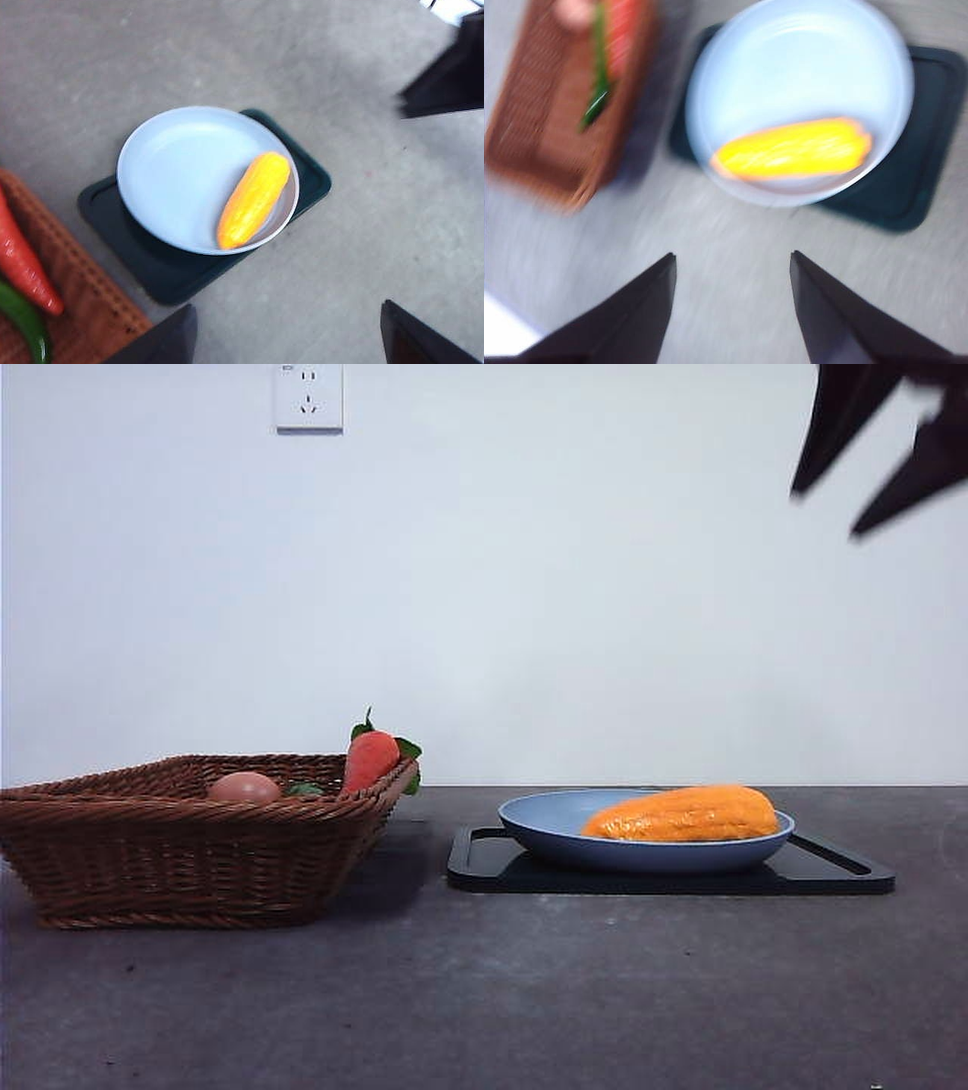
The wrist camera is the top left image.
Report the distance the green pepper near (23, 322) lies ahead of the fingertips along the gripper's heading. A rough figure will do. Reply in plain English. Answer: Along the gripper's pointing direction, the green pepper near (23, 322) lies ahead of the fingertips by 7 inches.
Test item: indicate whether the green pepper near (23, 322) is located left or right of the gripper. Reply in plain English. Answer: The lateral correction needed for the green pepper near (23, 322) is to the left.
